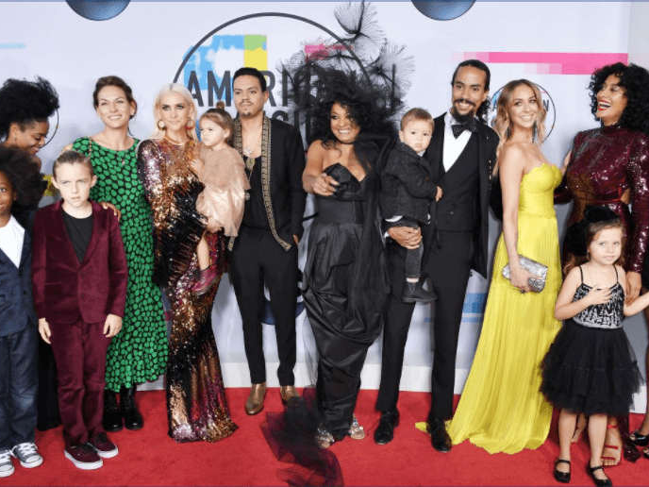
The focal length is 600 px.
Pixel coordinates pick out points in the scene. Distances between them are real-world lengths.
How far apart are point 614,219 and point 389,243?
4.01 ft

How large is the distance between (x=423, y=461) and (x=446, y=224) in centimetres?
137

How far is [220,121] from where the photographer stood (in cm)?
343

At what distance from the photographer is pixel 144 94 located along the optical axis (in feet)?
14.3

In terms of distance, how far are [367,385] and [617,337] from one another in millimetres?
1831

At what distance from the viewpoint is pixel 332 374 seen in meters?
3.50

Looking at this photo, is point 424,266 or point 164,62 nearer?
point 424,266

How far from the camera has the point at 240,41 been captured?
14.1 ft

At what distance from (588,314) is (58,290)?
286 cm

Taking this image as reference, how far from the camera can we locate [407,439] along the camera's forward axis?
12.0ft

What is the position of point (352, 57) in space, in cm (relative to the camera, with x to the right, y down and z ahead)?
(17, -112, 360)

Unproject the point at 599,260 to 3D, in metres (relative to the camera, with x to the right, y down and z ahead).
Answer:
(1.47, 0.09, 3.18)

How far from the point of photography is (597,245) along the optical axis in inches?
124

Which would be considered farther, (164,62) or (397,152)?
(164,62)

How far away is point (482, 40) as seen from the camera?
14.0 feet

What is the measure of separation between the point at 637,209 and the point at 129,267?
2.96m

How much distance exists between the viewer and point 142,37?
4.31 metres

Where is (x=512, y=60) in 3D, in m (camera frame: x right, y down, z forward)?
(1.35, -1.31, 4.28)

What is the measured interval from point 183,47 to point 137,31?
351 millimetres

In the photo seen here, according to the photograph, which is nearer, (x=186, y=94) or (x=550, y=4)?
(x=186, y=94)

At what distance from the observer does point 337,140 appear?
11.3 feet
